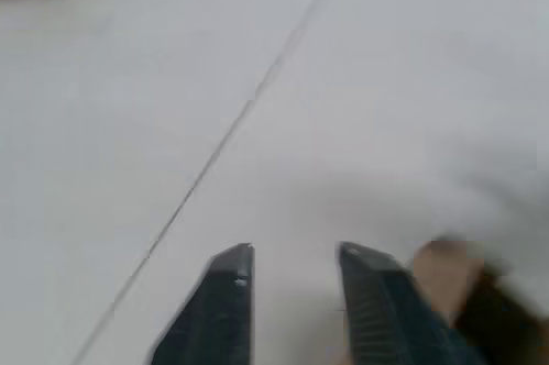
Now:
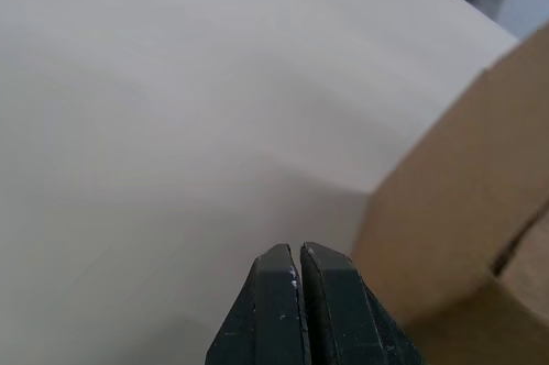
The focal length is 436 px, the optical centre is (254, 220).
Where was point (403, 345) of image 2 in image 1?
on the gripper
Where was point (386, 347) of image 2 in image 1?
on the gripper
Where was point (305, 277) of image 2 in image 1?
on the gripper
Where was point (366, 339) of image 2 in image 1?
on the gripper
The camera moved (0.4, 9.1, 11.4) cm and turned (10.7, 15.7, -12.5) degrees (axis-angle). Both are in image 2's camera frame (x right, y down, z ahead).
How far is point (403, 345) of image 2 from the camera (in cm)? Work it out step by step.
Match in image 1: it moves with the camera, so can't triangulate
Estimated depth ≈ 6.3 cm
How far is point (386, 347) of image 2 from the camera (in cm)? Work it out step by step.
Match in image 1: it moves with the camera, so can't triangulate
Estimated depth ≈ 6.3 cm
